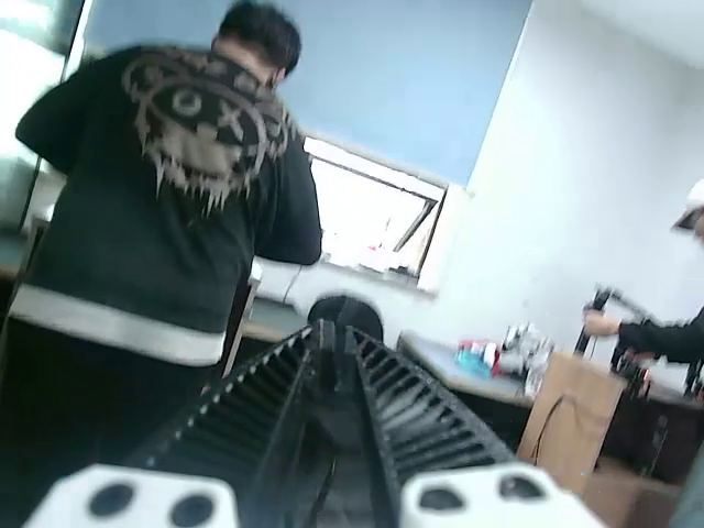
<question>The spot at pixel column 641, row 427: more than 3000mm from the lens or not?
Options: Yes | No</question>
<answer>No</answer>
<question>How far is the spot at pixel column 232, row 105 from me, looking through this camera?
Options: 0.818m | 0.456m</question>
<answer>0.818m</answer>
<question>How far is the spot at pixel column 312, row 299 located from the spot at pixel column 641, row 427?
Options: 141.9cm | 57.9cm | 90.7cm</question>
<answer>141.9cm</answer>
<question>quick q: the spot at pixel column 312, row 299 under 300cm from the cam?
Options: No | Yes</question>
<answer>Yes</answer>
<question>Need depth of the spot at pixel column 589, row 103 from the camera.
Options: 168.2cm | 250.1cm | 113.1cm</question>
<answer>250.1cm</answer>
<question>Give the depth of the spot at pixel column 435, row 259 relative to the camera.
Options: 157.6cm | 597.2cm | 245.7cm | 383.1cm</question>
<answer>245.7cm</answer>
